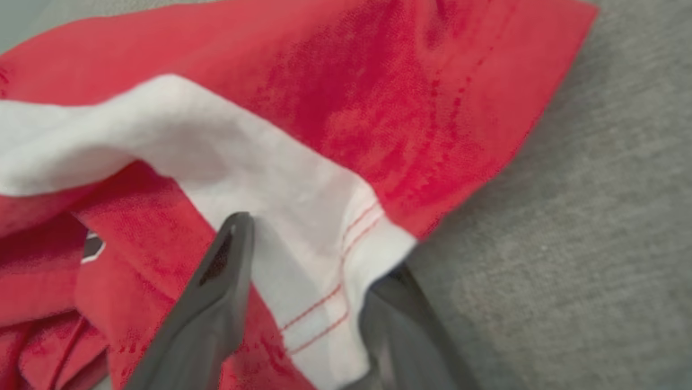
1. In three-dimensional space, how far apart are the spot at (457, 119) and the spot at (258, 48)?
Best guess: 4.4 cm.
2. Who is nearer to the camera, the spot at (409, 344) or the garment @ (294, 64)?
It looks like the spot at (409, 344) is nearer.
3. Which object, the spot at (64, 343) or the white-striped hem @ (330, 243), has more distance to the camera?
The farther one is the spot at (64, 343).
4. From where this photo was taken, how far away is the spot at (203, 173)?
11.0 cm, roughly.
5. Depth reading at the spot at (457, 119)?
Around 9.3 cm.
6. Can you tell how far the spot at (465, 211) is from the camera?
I'd say 9.5 cm.
